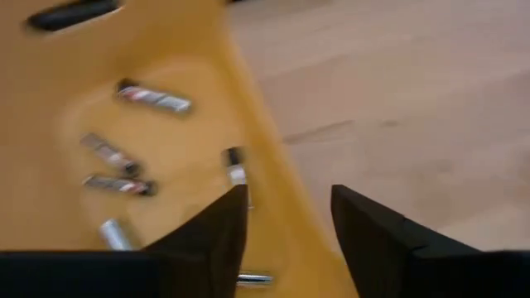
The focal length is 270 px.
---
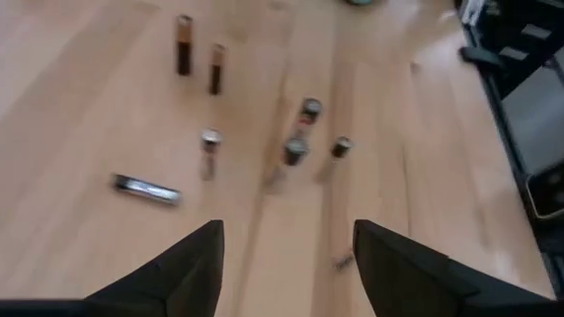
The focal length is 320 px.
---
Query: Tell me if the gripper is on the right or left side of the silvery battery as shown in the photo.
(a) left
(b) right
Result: b
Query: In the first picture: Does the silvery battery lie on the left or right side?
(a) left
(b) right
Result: a
